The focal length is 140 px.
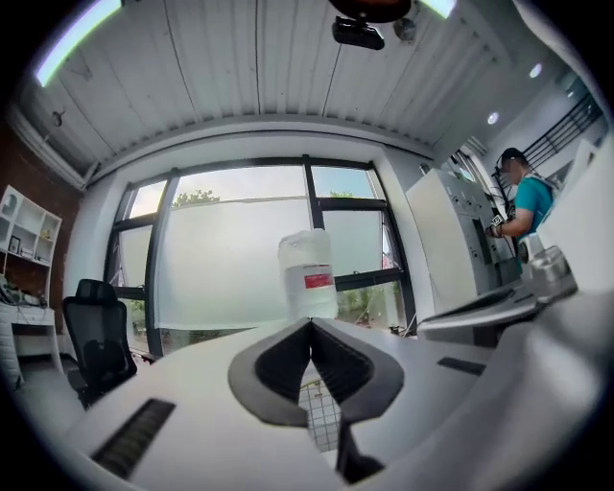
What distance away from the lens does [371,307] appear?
4.303 ft

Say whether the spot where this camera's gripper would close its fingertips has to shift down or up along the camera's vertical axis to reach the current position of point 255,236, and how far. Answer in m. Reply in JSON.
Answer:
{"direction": "up", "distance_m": 0.122}

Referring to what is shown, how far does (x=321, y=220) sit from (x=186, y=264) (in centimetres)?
136.0

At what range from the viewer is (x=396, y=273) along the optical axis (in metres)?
1.27

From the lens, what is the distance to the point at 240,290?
113.6 centimetres

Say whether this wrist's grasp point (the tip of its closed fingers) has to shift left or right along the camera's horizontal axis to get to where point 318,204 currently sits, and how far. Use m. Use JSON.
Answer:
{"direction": "right", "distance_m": 0.103}

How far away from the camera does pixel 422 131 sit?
1440 mm

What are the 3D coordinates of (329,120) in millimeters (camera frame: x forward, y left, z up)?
(1331, -260, 1402)

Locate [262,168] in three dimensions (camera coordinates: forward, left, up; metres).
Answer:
(1.539, 0.517, 0.886)

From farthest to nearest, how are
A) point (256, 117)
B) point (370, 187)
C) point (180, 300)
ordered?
point (370, 187)
point (256, 117)
point (180, 300)

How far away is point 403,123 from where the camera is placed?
1.37m

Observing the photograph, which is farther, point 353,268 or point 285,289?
point 353,268

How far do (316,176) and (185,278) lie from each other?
5.584 feet

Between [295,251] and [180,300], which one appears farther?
[180,300]

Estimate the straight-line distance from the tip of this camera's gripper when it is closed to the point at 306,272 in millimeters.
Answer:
481

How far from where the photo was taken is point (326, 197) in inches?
56.30

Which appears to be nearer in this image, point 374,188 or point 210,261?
point 210,261

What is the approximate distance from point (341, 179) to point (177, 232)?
1894 mm

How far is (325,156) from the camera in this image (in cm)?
161.2

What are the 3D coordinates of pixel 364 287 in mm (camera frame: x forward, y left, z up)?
(1188, -504, -382)

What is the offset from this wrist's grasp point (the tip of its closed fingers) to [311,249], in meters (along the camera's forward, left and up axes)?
(0.503, -0.012, 0.028)

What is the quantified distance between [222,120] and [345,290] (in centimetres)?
214.8

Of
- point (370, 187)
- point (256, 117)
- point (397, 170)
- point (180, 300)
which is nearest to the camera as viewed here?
point (180, 300)

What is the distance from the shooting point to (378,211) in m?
1.53

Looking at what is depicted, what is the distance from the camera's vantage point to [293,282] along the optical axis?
59.3cm

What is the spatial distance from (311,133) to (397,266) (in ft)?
5.50

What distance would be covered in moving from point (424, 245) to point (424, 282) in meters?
0.34
